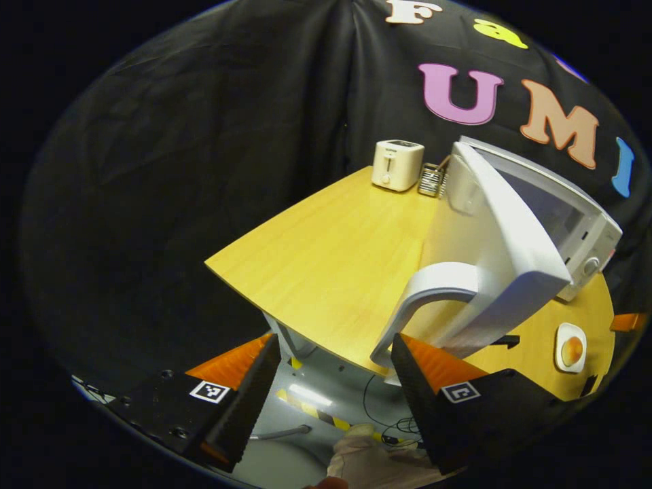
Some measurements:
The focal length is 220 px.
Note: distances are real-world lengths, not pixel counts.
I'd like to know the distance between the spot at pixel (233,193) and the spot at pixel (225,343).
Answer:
Around 26.8 inches, point to point.
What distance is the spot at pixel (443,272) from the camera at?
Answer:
Maybe 4.2 inches.
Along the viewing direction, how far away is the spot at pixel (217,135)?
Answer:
About 16.9 inches from the camera.
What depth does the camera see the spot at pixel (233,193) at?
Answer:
Close to 21.7 inches.
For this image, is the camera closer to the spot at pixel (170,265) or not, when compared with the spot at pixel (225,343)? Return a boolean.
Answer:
True
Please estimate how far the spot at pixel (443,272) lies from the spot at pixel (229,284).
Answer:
About 12.6 inches apart.
